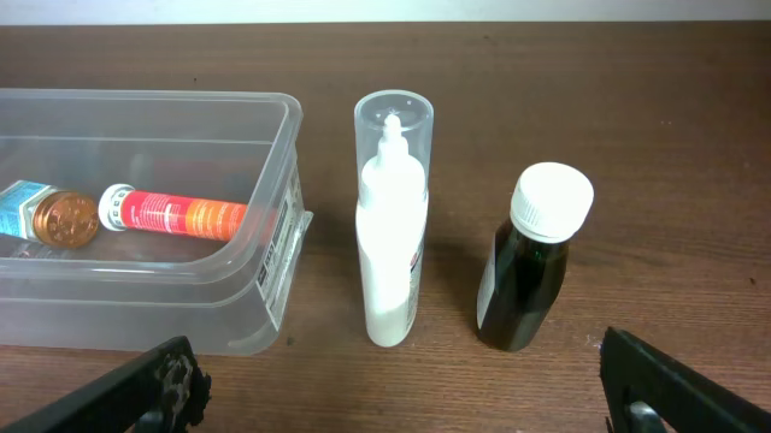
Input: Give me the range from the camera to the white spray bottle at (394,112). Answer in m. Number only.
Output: 0.149
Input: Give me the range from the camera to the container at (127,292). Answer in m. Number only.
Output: 0.170
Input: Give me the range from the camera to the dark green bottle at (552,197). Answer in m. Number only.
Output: 0.154
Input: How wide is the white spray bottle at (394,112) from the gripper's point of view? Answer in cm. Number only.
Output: 2.9
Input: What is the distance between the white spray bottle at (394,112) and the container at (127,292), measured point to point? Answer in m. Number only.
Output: 0.139
